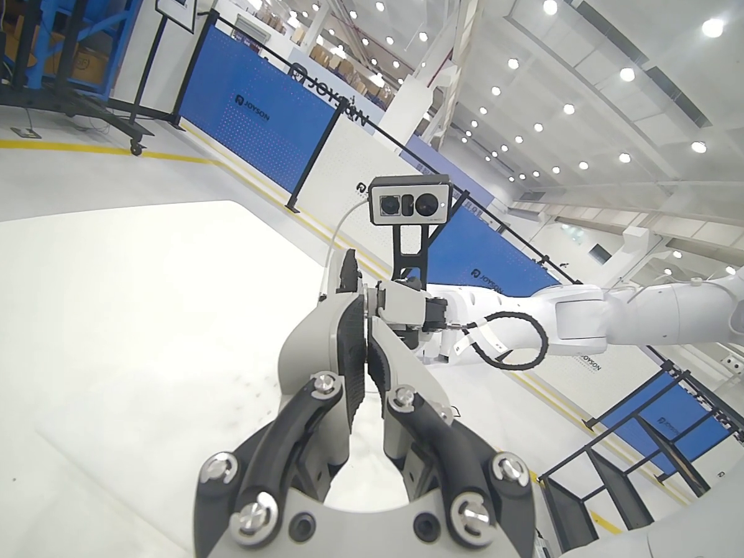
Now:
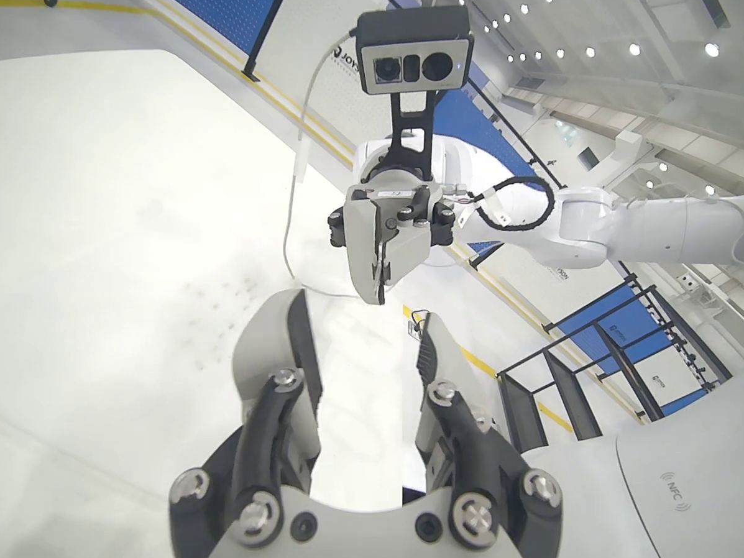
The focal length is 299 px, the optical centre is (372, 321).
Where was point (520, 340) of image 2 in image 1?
[560, 438]
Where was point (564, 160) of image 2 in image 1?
[575, 258]
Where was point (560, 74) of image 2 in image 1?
[559, 186]
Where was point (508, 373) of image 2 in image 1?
[551, 476]
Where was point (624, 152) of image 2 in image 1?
[634, 245]
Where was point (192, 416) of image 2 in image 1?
hidden
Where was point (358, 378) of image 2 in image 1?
[377, 465]
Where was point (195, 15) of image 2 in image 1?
[251, 165]
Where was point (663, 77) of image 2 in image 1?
[657, 177]
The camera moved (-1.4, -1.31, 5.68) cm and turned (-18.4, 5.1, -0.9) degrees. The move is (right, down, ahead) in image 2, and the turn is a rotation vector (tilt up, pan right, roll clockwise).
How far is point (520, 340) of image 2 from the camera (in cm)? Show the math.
In image 1: (560, 438)
Lens distortion: small
Without the rotation = (560, 438) rotated by (18.4, -5.1, 0.9) degrees = (513, 336)
Shift in x = 513 - 520 = -7 px, too small to triangulate
Estimated depth ≈ 318.2 cm
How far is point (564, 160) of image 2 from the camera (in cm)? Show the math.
In image 1: (575, 258)
Lens distortion: small
Without the rotation = (575, 258) rotated by (18.4, -5.1, 0.9) degrees = (562, 157)
Shift in y = 157 - 160 = -3 px, too small to triangulate
Estimated depth ≈ 500.3 cm
